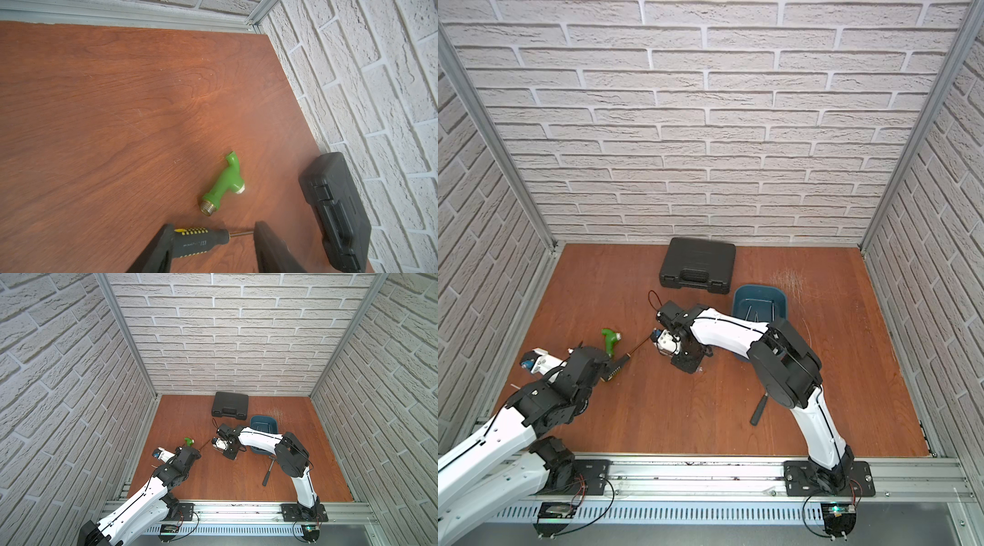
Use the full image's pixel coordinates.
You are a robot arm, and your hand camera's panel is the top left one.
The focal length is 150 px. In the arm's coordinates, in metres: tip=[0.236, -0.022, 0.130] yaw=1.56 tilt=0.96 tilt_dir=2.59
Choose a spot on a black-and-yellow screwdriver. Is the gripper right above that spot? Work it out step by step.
Black-and-yellow screwdriver: at (201, 238)
Where the gripper would land: (157, 208)
Offset right in the picture ≈ 0.049 m
Offset up in the picture ≈ -0.032 m
Picture right, in the arm's axes = (cos(yaw), sin(yaw)) = (cos(1.56), sin(1.56)) = (0.011, 1.000)
Picture up, in the arm's axes = (-sin(yaw), cos(yaw)) = (-1.000, 0.011)
Move = offset right × picture right + offset up × picture up = 0.049 × (0.011, 1.000) + (-0.032) × (-1.000, 0.011) = (0.033, 0.049) m
Target = tip + move = (0.236, -0.022) + (0.033, 0.049) = (0.269, 0.027) m
Distance to move = √(0.033² + 0.049²) = 0.059 m
Lined up (within 0.02 m)? 0.059 ≥ 0.02, so no
